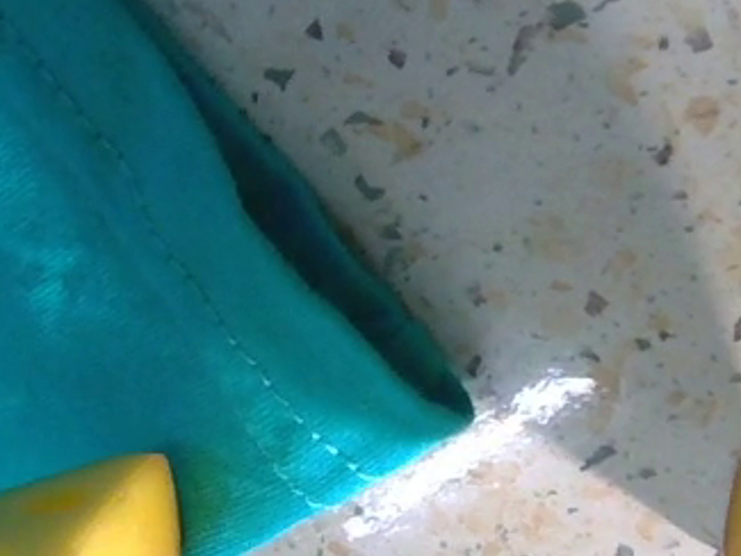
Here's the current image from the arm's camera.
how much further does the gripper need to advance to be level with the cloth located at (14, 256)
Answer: 1.1 cm
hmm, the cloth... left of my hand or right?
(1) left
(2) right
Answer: 1
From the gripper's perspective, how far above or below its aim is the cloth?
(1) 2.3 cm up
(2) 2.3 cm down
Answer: 1
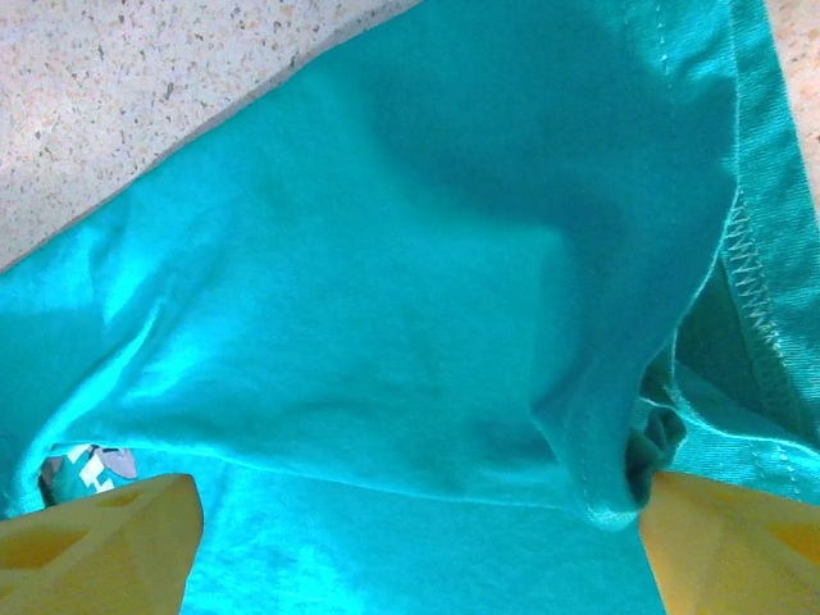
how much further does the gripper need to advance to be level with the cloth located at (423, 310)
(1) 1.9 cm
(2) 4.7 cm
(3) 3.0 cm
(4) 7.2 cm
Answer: 4
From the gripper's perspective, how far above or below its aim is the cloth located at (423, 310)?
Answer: 0.4 cm up
